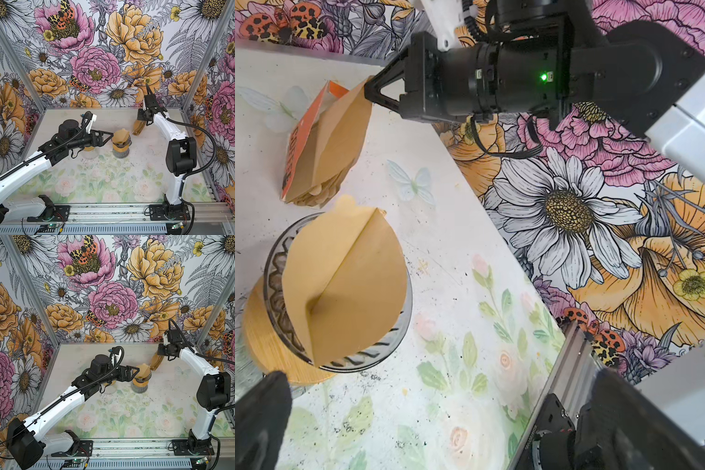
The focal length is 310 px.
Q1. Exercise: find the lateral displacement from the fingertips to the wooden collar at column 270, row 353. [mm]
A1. 126 millimeters left

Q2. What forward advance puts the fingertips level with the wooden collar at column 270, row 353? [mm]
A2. 103 millimeters

